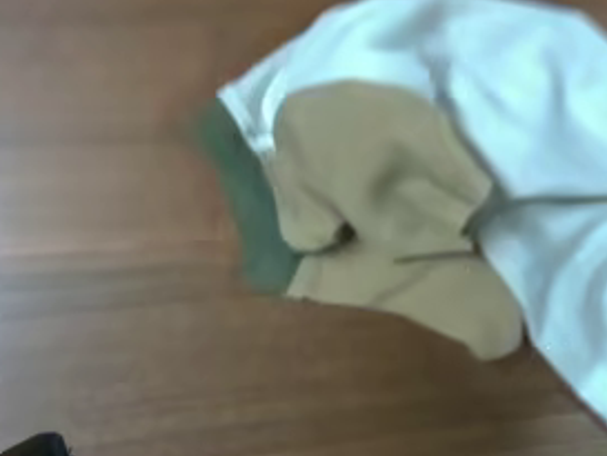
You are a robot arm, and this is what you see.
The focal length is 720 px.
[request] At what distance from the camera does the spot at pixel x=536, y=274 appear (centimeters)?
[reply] Somewhere near 31.9 cm.
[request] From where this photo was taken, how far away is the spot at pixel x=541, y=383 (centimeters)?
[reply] It's 31.4 cm away.
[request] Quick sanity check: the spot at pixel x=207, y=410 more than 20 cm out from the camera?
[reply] yes
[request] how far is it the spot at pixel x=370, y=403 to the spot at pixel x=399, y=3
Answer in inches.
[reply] It's about 7.0 in.
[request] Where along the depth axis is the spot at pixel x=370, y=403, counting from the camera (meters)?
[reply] Estimated at 0.308 m.
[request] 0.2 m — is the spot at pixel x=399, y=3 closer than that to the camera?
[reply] no
